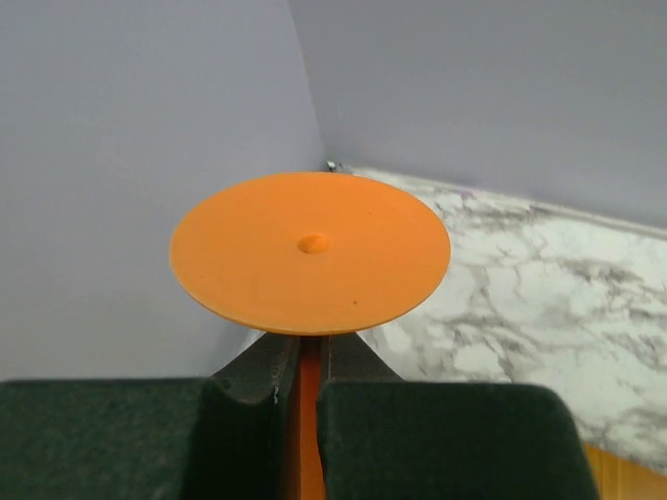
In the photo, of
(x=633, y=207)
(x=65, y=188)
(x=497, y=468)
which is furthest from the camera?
(x=633, y=207)

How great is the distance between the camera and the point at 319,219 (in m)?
0.116

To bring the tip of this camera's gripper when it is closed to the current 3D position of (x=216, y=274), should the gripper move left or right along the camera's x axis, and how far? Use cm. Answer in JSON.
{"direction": "left", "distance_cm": 2.2}

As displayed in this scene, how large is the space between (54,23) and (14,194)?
110 mm

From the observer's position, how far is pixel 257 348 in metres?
0.097

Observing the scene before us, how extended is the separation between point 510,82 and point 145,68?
1.277 ft

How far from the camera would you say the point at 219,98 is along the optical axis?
415mm

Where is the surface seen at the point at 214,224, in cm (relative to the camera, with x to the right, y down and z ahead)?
(-3.4, -0.8, 11.2)

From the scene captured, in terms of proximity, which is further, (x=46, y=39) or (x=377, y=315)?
(x=46, y=39)

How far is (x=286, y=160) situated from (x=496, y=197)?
32.5 cm

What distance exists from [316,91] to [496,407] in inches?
24.50

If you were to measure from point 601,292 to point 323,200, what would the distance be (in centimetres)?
54.0

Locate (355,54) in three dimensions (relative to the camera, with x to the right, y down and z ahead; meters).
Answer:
(0.024, -0.258, 0.522)

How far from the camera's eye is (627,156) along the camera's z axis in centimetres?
49.4

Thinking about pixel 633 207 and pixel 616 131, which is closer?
pixel 616 131

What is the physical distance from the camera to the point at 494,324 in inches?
20.70

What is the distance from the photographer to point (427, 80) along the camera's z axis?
513 mm

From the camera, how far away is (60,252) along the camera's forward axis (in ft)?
0.968

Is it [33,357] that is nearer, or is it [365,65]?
[33,357]

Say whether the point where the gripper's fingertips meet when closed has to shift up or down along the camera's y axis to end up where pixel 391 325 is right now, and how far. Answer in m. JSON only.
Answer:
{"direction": "down", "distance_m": 0.075}

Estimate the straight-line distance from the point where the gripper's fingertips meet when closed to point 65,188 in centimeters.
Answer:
24.1

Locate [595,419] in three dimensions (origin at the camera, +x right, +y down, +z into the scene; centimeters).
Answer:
(29.1, 18.5, 45.5)

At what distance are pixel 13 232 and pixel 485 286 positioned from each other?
0.508m

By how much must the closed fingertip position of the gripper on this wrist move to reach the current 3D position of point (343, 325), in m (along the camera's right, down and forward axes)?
(0.008, -0.004, -0.061)

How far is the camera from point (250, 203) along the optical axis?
12.0 centimetres

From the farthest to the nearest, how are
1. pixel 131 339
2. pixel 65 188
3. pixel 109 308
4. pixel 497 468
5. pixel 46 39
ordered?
pixel 131 339
pixel 109 308
pixel 65 188
pixel 46 39
pixel 497 468

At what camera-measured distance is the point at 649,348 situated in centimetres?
48.5
